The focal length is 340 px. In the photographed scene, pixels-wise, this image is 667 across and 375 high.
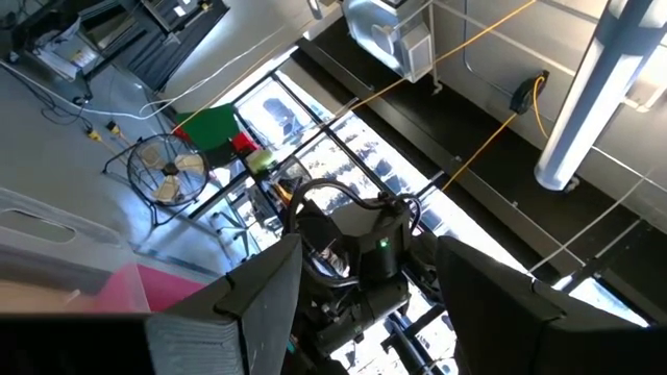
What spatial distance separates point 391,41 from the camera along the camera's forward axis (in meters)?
3.813

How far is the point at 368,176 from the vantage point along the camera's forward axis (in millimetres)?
4176

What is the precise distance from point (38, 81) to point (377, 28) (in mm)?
3262

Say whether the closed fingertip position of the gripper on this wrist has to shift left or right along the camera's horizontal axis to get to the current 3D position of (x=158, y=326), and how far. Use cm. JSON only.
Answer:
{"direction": "left", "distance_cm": 2.9}

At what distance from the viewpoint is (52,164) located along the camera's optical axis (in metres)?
1.976

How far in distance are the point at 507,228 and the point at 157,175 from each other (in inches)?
129.94

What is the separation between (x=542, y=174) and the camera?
2394 mm

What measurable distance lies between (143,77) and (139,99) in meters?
0.622

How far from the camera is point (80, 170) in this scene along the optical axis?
218.6cm

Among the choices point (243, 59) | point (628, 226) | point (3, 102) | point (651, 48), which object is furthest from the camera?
point (243, 59)

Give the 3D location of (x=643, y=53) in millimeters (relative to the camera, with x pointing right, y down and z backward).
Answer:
(1248, -559, -1359)

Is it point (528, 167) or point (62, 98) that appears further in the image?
point (528, 167)

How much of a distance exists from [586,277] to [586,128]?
1.886 m

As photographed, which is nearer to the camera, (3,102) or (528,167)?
(3,102)

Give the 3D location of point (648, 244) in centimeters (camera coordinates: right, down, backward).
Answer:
(276.8, 47.2, -296.1)

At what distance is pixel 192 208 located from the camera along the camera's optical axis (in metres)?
3.292

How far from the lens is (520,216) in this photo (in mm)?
3414

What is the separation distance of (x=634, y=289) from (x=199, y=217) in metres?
3.938

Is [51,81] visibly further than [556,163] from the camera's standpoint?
Yes

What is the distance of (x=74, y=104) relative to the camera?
273.2 cm

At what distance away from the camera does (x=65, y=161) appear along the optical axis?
2.104 m

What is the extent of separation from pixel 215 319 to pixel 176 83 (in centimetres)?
559.3

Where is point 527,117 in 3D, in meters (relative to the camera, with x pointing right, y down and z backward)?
(1.957, -0.757, -3.429)

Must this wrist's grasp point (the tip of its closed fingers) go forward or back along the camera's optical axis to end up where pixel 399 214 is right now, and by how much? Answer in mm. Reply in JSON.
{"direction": "forward", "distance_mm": 226}

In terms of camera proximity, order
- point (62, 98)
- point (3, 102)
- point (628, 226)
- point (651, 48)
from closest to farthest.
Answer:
point (651, 48), point (3, 102), point (62, 98), point (628, 226)

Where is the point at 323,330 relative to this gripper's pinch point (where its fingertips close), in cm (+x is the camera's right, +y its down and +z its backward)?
(-2.3, 11.8, -22.0)

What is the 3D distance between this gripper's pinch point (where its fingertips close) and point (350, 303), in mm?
256
